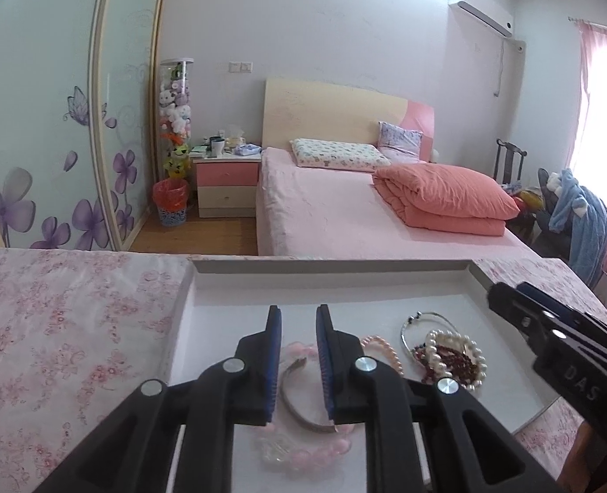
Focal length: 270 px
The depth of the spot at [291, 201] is 1.22 meters.
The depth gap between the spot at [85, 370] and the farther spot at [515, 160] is 1.84 meters.
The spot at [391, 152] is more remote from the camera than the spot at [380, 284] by 1.68 meters.
